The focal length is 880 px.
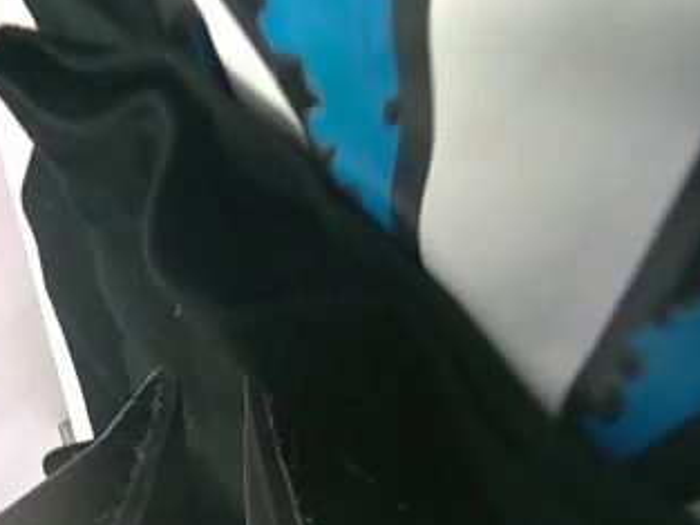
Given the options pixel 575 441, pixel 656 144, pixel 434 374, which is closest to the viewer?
pixel 656 144

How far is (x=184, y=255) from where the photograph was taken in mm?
125

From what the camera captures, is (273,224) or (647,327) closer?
(647,327)

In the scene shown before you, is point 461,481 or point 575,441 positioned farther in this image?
point 461,481

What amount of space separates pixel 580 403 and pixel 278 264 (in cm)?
5.2

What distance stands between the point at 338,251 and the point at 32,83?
0.257ft

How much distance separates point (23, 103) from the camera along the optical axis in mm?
158

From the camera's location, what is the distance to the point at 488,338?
0.093 m

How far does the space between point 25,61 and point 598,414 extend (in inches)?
4.95

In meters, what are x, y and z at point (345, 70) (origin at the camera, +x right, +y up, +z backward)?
(-0.001, 0.020, -0.094)

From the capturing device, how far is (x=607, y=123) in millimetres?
69

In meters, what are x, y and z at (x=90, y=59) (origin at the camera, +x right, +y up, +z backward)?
(-0.046, 0.036, -0.150)

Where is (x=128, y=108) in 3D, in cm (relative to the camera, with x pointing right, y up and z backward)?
(-3.6, 2.5, -14.1)

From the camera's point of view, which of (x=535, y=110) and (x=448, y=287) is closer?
(x=535, y=110)

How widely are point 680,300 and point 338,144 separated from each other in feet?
0.147

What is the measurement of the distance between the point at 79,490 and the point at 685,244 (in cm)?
6.1

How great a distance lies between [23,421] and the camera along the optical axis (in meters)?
0.722

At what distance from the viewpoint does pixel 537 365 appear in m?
0.087

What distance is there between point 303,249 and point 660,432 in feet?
0.188

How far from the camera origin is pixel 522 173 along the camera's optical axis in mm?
78

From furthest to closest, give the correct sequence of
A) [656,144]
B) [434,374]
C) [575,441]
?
[434,374], [575,441], [656,144]

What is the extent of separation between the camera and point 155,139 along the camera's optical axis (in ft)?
0.457

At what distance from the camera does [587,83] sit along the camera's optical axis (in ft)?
0.227
